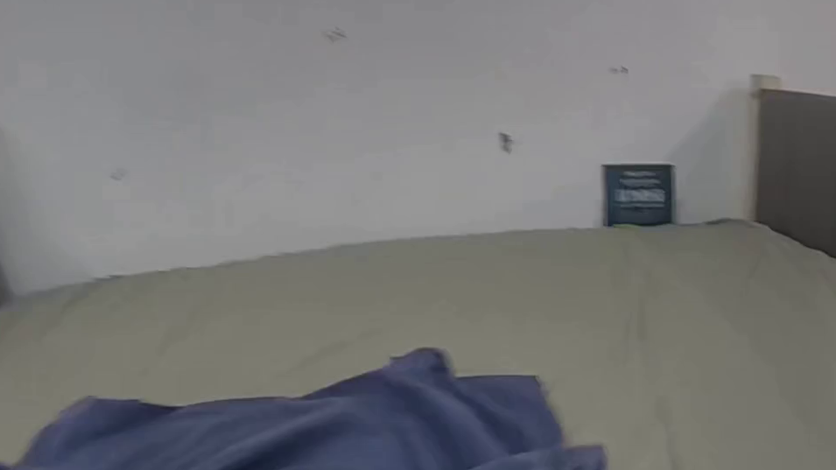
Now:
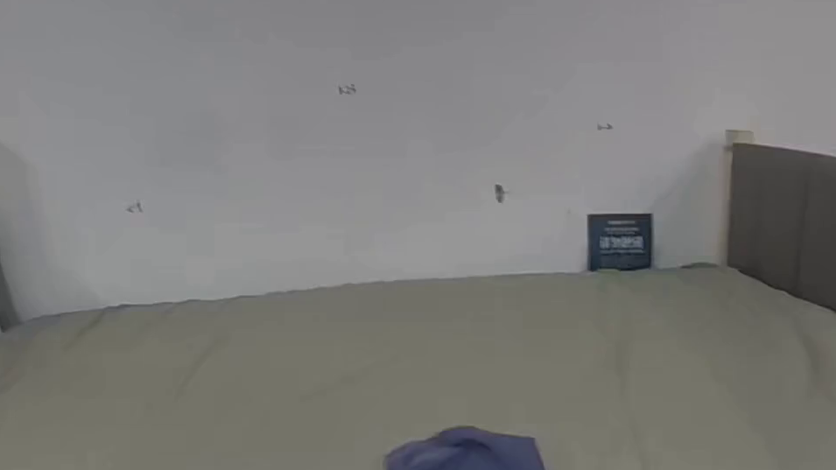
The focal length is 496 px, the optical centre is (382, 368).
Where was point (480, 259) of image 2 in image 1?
[486, 215]
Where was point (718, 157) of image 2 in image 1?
[744, 103]
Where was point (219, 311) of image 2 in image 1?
[206, 278]
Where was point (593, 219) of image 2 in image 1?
[609, 170]
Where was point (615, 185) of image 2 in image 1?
[632, 133]
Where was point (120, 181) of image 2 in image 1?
[104, 148]
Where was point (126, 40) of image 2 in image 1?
[103, 3]
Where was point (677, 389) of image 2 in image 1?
[707, 359]
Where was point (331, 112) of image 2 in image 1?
[320, 62]
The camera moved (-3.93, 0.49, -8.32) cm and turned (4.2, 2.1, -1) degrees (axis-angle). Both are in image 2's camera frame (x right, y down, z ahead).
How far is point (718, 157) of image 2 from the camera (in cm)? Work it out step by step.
In image 1: (744, 103)
Lens distortion: too large to triangulate
Estimated depth ≈ 100.2 cm
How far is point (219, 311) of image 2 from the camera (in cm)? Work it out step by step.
In image 1: (206, 278)
Lens distortion: too large to triangulate
Estimated depth ≈ 110.1 cm
